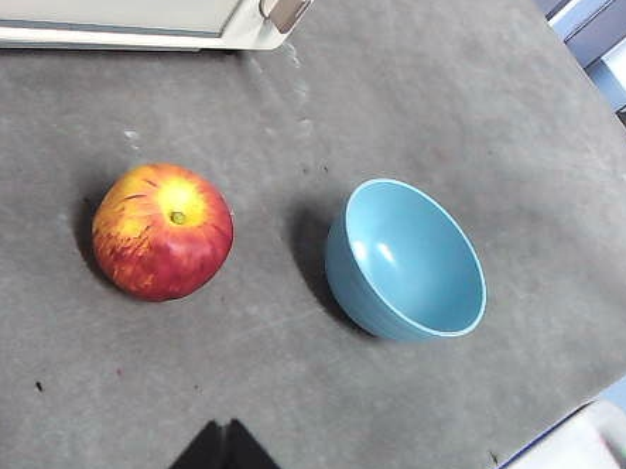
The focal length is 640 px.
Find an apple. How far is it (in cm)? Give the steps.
Pixel: (163, 226)
Edges: (123, 290), (198, 177)
Apparent size = √((198 − 123)² + (290 − 177)²) = 136 px
True size ≈ 7.4 cm
Depth = focal length × true size ÷ apparent size = 640 × 7.4 ÷ 136 = 34.8 cm
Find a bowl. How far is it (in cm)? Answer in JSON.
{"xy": [402, 264], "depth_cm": 48.9}
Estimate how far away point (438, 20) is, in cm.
77.5
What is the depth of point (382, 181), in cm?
44.5
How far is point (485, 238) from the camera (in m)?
0.595
